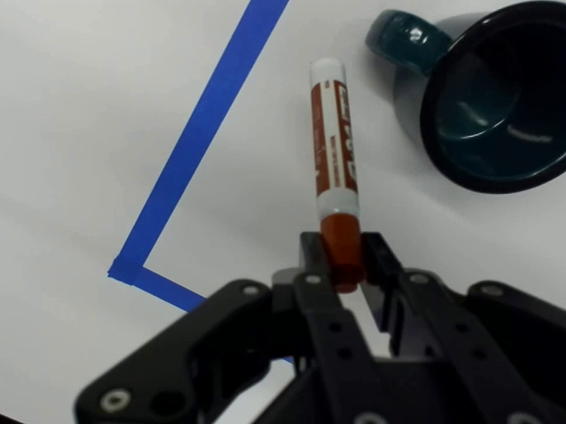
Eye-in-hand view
(1) In this image, which is closer: the point at (x=447, y=146) or the point at (x=156, y=325)? Reply in plain English.
Solution: The point at (x=447, y=146), by the look of it.
(2) The cup located at (x=481, y=112): more than 20 cm from the lens or not?
Solution: Yes
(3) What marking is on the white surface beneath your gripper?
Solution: Strips of blue tape meet at a corner on the white surface.
(4) From where this photo was taken, how far away is the point at (x=210, y=83)? A rough figure will do. Reply in plain English.
Solution: 33 cm, roughly.
(5) Is the point at (x=335, y=189) nearer the camera than the point at (x=216, y=400), or is it the reverse? Reply in plain English.
Solution: Should be the point at (x=216, y=400).
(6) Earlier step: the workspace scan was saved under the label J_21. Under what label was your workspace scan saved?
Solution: J_21
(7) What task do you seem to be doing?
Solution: Picking up or placing a marker.
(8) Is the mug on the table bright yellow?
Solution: No, it's dark teal.
